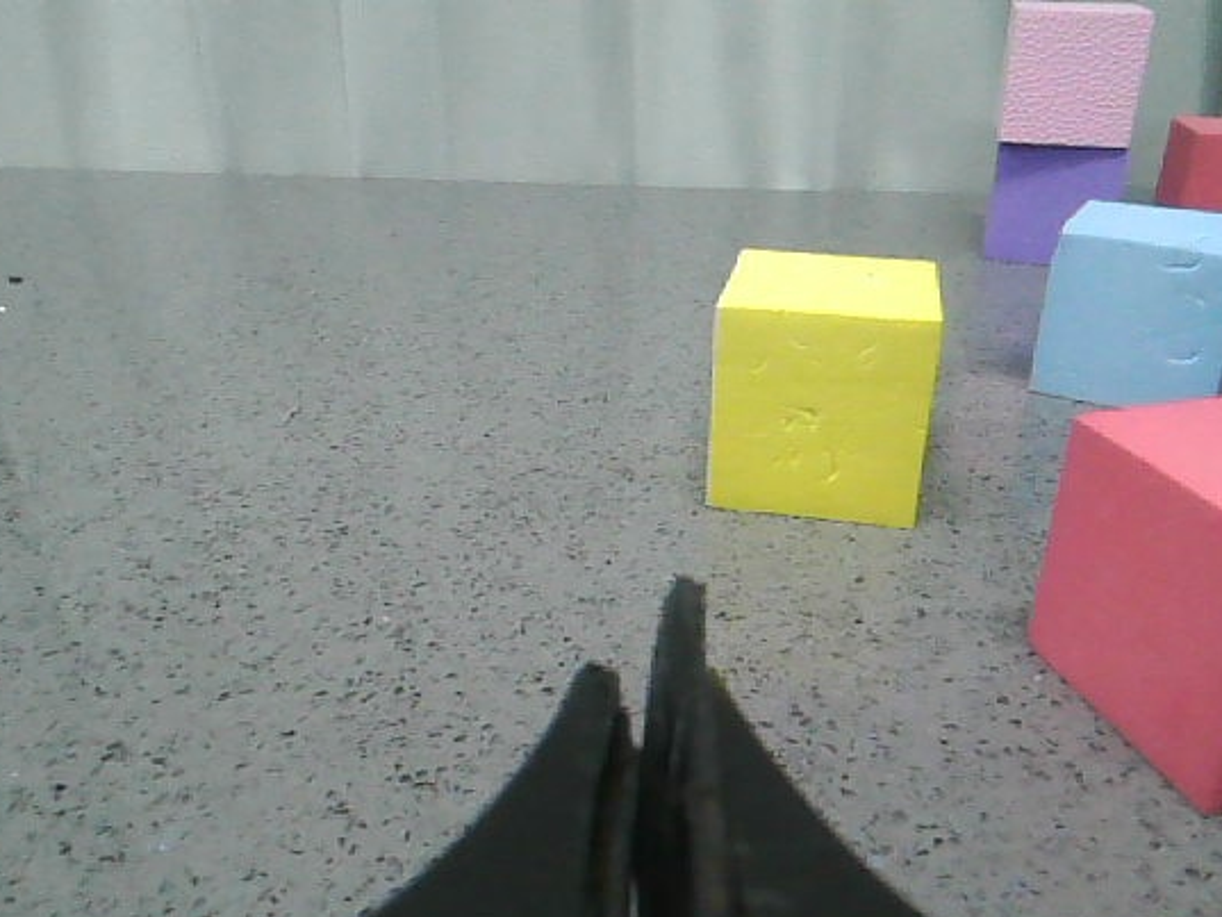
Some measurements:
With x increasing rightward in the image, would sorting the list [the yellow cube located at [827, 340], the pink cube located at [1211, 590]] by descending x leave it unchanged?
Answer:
No.
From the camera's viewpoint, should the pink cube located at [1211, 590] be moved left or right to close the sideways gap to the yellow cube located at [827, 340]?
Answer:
Left.
